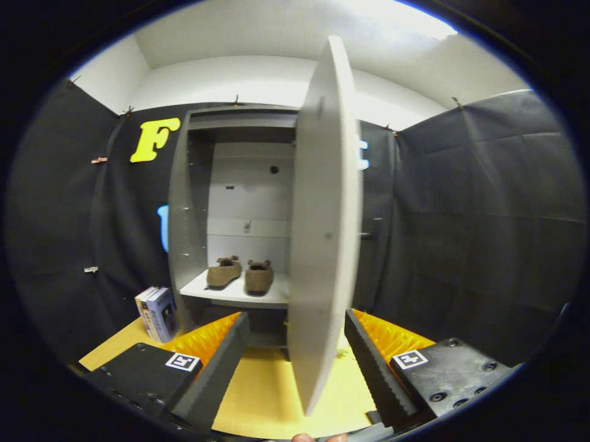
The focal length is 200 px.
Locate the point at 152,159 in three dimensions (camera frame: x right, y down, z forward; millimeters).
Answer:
(-735, -374, 804)

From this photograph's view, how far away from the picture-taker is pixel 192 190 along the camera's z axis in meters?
0.614

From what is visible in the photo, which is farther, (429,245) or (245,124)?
(429,245)

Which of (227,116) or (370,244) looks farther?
(370,244)

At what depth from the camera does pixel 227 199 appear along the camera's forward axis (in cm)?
79.1

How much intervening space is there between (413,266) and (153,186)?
1.488 meters

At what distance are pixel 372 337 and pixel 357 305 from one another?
1.255 meters

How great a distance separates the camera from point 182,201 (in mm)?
547

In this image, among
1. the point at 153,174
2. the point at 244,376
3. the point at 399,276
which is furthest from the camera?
the point at 399,276

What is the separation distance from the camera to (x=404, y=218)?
44.15 inches

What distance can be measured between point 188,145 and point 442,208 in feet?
3.839

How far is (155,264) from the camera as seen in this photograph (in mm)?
801

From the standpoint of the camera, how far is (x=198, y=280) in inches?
24.21

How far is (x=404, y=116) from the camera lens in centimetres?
125.2

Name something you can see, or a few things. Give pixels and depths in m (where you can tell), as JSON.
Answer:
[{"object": "yellow floor", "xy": [269, 393]}, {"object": "shoe cabinet", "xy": [195, 202], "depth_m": 0.652}, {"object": "shelf", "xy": [232, 293], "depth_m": 0.539}]

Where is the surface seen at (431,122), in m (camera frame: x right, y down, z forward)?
(0.806, -0.688, 0.856)

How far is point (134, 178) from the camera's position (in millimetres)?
777

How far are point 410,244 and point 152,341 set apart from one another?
143.9cm
